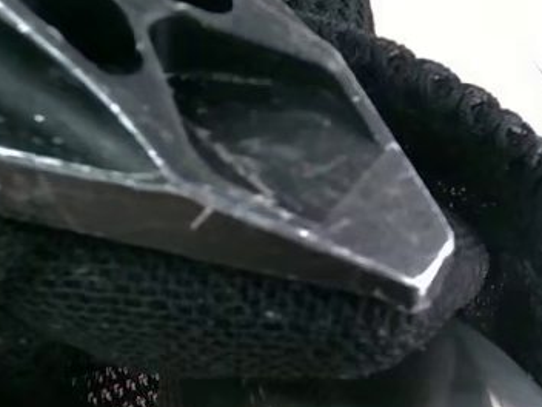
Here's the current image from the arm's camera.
The point at (257, 307) appears at a camera distance of 2.0 in.
In camera coordinates, the black drawstring pouch @ (23, 304) has a depth of 2.1 in.
Between the point at (476, 148) and the black drawstring pouch @ (23, 304), the distance is 1.8 in.
A straight line from the point at (510, 173) to the point at (68, 232) would be 1.7 in long.
The estimated depth of the point at (136, 273) from the camera is 2.0 in.
